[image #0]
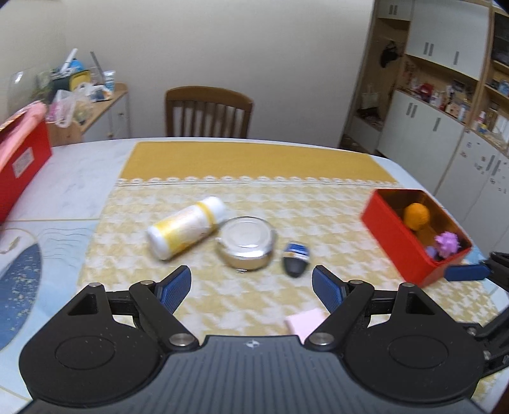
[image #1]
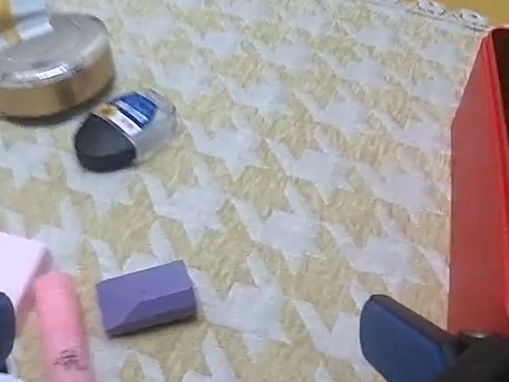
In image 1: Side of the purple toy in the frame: left.
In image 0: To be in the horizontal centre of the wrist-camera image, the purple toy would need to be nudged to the left.
